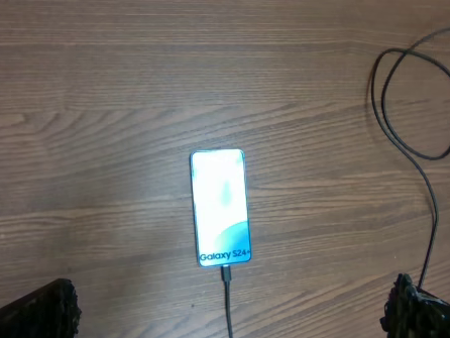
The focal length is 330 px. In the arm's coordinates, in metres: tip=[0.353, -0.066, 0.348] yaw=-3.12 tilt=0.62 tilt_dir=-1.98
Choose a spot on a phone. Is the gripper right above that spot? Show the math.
Phone: pixel (218, 165)
Spot straight below the gripper: (159, 233)
Gap right in the picture ≈ 0.077 m
Gap up in the picture ≈ 0.092 m
Picture right, in the arm's axes = (cos(yaw), sin(yaw)) = (cos(-3.12), sin(-3.12)) = (-1.000, -0.022)
Picture up, in the arm's axes = (-sin(yaw), cos(yaw)) = (0.022, -1.000)
Move = gap right × picture right + gap up × picture up = 0.077 × (-1.000, -0.022) + 0.092 × (0.022, -1.000) = (-0.075, -0.094) m
Target = tip + move = (0.353, -0.066) + (-0.075, -0.094) = (0.278, -0.160) m
Distance to move = √((-0.075)² + (-0.094)²) = 0.120 m
Lined up (within 0.02 m)? 0.120 ≥ 0.02, so no
